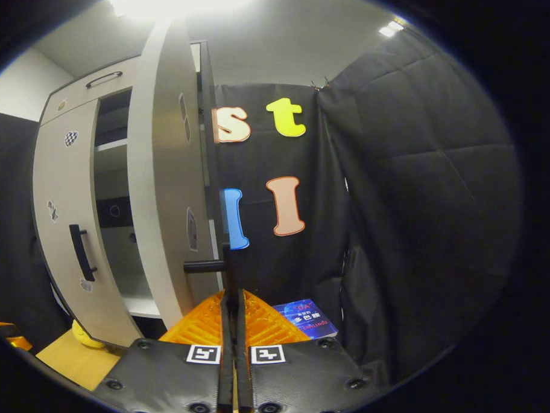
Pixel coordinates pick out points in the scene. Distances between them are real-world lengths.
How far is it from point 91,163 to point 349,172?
0.956 meters

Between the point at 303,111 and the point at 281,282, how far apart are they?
1.056 m

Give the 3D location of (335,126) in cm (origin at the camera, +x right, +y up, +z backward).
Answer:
(33.4, 46.0, -89.4)

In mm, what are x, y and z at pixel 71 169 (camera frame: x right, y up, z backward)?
(-434, 99, -235)

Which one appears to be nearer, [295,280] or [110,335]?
[110,335]

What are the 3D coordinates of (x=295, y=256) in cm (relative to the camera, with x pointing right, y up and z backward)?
(11.4, -28.9, -95.8)

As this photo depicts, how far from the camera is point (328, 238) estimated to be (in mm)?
951

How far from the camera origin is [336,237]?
36.85 inches

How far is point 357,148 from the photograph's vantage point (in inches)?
30.45

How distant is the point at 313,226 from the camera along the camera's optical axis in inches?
38.49

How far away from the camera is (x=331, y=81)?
84.2cm

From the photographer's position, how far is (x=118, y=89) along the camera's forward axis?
0.244 metres

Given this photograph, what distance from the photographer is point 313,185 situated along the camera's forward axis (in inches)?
38.32

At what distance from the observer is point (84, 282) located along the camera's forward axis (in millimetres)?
251

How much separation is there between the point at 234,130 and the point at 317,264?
0.868 meters

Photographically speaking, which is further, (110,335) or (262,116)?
(262,116)

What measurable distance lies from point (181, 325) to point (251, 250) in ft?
2.684

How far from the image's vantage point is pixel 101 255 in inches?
10.52

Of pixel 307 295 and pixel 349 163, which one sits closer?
pixel 349 163

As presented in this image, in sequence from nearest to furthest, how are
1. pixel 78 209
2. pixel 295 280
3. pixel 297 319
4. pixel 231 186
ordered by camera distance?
pixel 78 209 < pixel 297 319 < pixel 231 186 < pixel 295 280

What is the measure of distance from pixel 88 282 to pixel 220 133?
0.828 metres

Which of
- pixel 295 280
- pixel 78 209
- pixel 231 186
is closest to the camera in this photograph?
pixel 78 209

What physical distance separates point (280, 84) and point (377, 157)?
73.9cm
